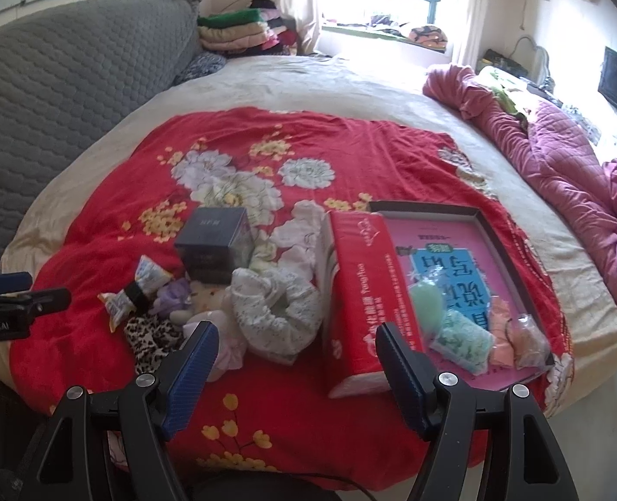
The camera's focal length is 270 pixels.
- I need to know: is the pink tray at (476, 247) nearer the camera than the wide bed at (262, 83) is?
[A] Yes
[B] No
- [A] Yes
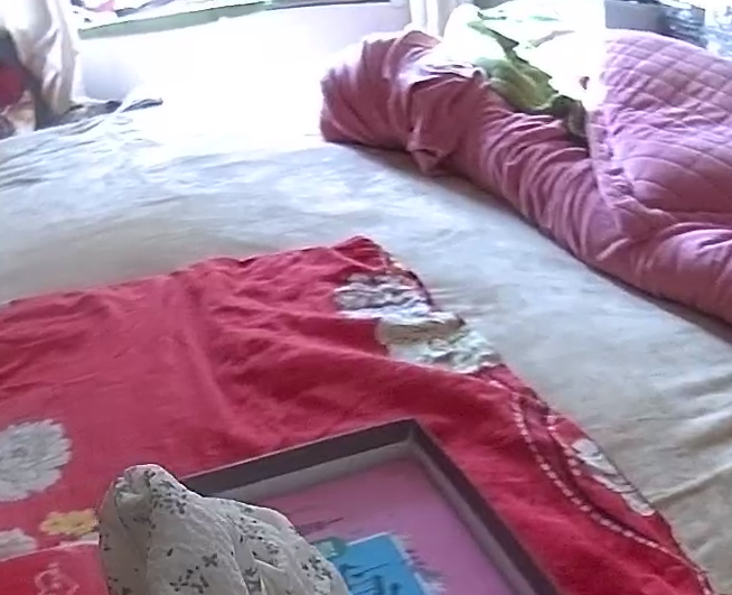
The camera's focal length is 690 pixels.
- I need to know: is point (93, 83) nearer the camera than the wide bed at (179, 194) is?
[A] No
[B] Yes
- [A] No
